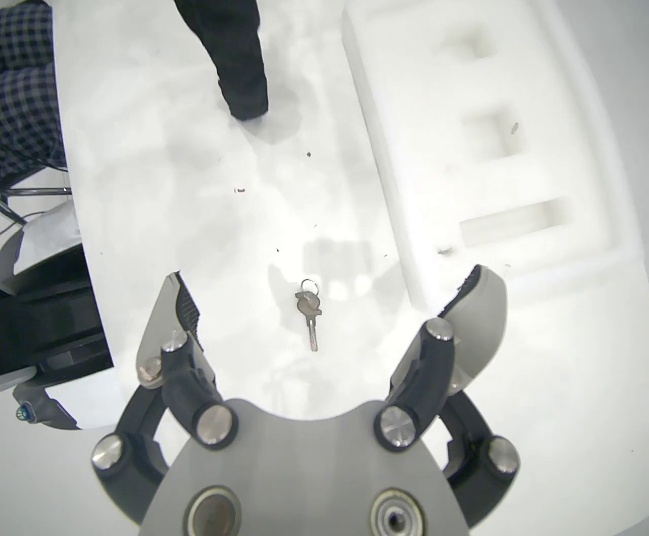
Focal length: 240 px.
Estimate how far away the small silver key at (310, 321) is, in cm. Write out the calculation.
Actual size ≈ 7.7 cm
Edge pixels: (305, 279), (314, 351)
Size in the image = √((314 − 305)² + (351 − 279)²) = 73 px
Depth = focal length × actual size / size in the image = 240 × 7.7 / 73 = 25.3 cm
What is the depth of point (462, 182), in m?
0.213
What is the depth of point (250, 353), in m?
0.261
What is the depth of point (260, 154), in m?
0.262
